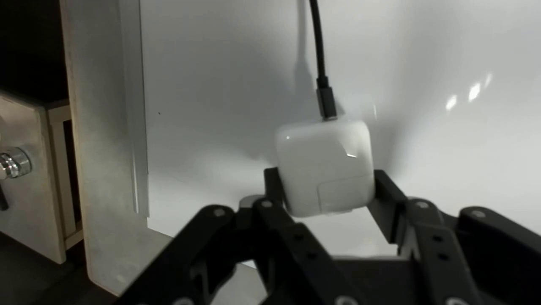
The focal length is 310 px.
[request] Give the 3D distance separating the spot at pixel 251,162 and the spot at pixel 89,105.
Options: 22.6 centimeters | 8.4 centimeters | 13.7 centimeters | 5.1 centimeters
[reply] 13.7 centimeters
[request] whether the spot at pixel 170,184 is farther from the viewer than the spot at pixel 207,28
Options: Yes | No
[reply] Yes
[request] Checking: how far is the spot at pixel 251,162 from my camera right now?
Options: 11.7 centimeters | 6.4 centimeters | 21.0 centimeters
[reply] 21.0 centimeters
